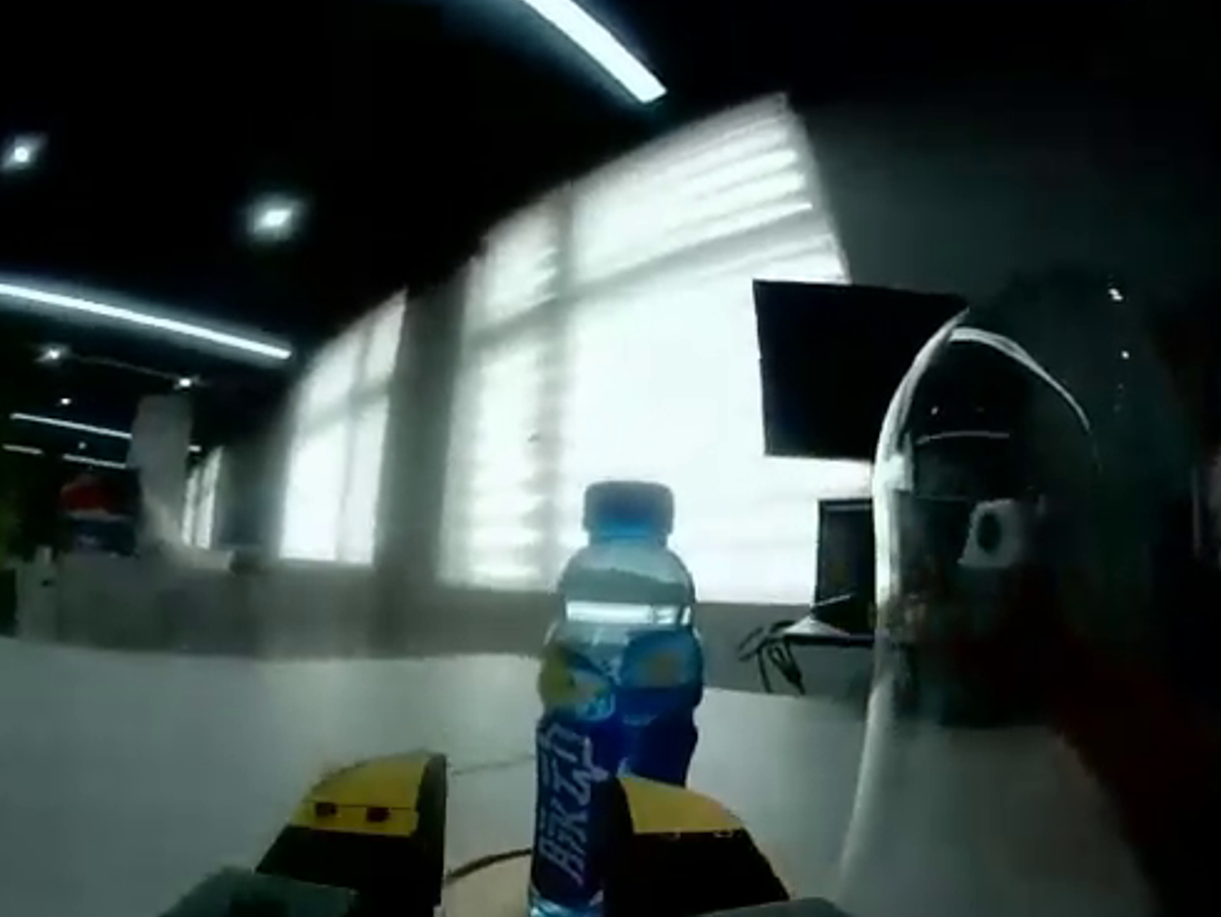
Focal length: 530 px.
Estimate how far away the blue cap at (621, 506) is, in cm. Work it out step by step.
Physical size: about 3.7 cm
Opposite edges: (583, 504), (673, 511)
Apparent size = sqrt((673 - 583)^2 + (511 - 504)^2) = 90 px
Depth = focal length * physical size / apparent size = 530 * 3.7 / 90 = 21.8 cm
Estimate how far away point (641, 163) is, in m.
1.830
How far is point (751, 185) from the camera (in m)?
1.461
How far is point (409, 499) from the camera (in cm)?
258.9
